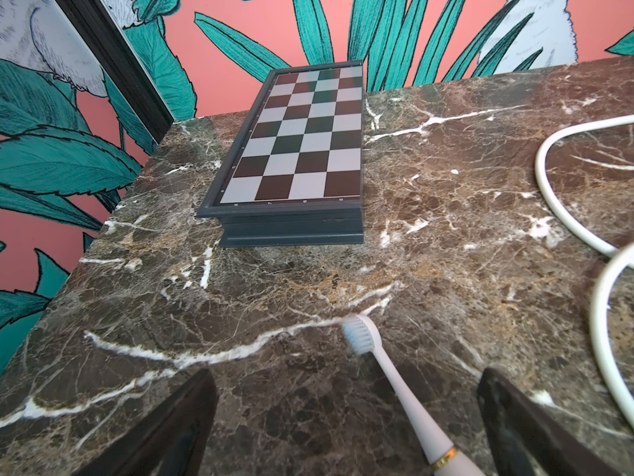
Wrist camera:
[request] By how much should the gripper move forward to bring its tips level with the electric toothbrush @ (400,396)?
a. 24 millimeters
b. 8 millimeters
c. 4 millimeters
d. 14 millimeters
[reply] a.
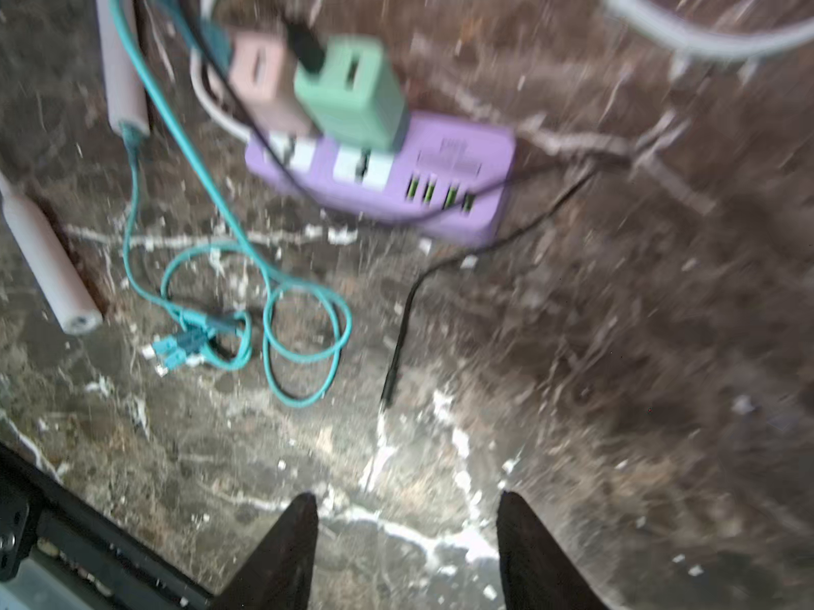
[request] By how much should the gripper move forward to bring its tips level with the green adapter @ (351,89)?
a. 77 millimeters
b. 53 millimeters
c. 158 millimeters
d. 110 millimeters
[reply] d.
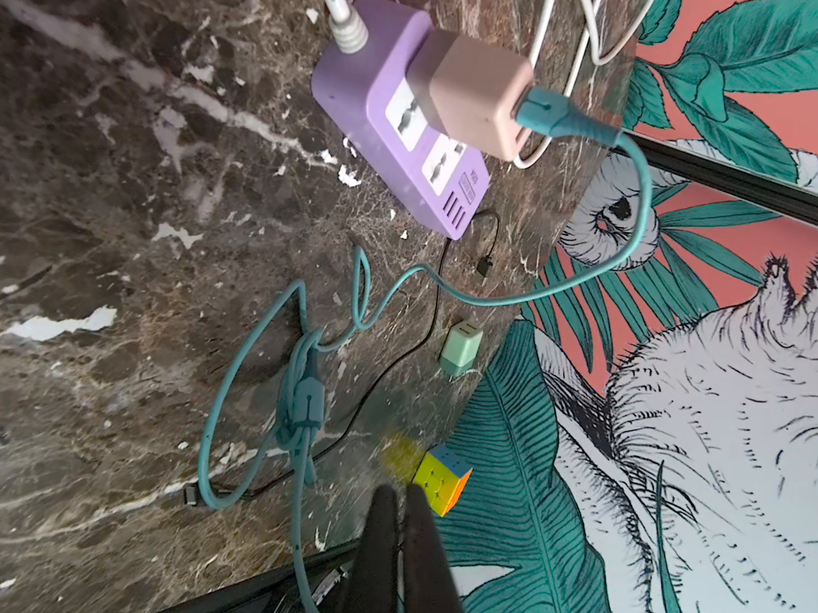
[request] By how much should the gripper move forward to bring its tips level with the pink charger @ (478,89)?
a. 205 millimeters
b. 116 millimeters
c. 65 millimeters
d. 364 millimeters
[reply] b.
